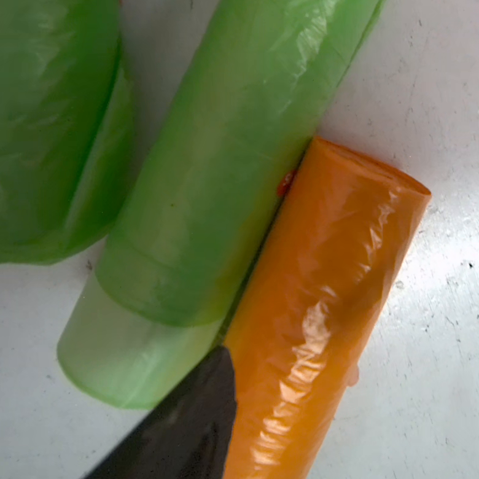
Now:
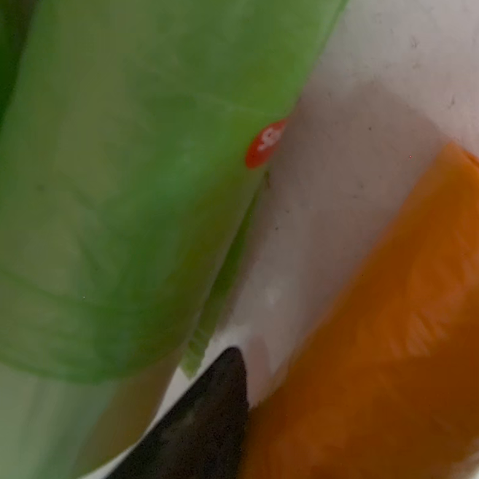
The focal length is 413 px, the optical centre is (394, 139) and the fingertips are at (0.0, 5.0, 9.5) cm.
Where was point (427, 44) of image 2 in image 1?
[377, 122]
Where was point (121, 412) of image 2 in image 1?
[189, 354]
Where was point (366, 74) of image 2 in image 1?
[341, 141]
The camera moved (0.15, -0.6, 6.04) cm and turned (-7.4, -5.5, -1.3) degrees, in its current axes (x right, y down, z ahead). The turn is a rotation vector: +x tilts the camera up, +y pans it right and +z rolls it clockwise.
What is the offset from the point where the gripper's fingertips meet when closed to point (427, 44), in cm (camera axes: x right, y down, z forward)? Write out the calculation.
In image 1: (377, 122)
Lens distortion: small, but non-square pixels can throw off triangulation
Depth ~ 9.4 cm
Right of the camera ~ 0.7 cm
Down from the camera ~ -2.0 cm
Offset = (right, down, depth) - fingertips = (0.7, -2.0, 9.4) - (0.0, 5.0, 9.5) = (0.7, -7.0, -0.1) cm
Is that point where the fingertips would close? no
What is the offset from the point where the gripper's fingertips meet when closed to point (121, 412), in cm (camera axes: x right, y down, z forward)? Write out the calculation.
In image 1: (189, 354)
Lens distortion: small
Corrected for the turn = (189, 354) rotated by (7.4, 5.5, 1.3) degrees = (242, 279)
Disparity in y = 279 - 412 = -133 px
Pixels from centre = 279 - 139 = 140 px
Depth = (focal length * move down - pixels from centre * move ahead) / disparity = (413 * (-0.6) - 140 * 6.04) / (-133) = (-247.8 - 845.6) / (-133) = -1093.4 / (-133) = 8.2 cm
Right of the camera ~ -5.4 cm
Down from the camera ~ 5.1 cm
Offset = (right, down, depth) - fingertips = (-5.4, 5.1, 8.2) - (0.0, 5.0, 9.5) = (-5.4, 0.1, -1.3) cm
Is that point where the fingertips would close? no
